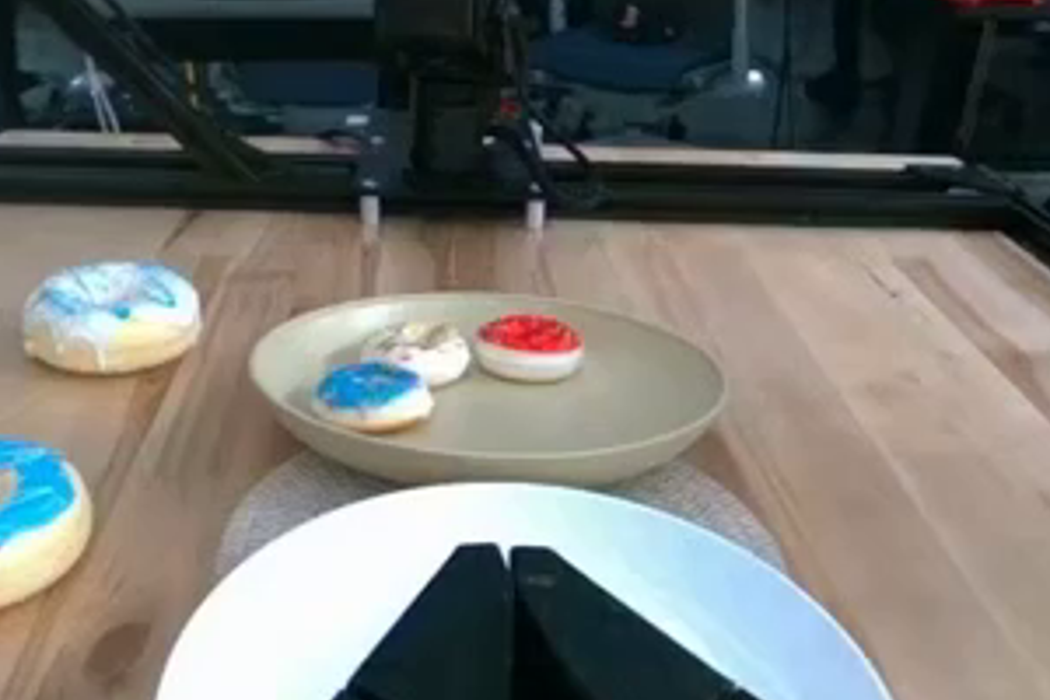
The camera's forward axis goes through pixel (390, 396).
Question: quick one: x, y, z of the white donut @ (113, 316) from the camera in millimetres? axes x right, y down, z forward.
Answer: (-136, -37, 525)

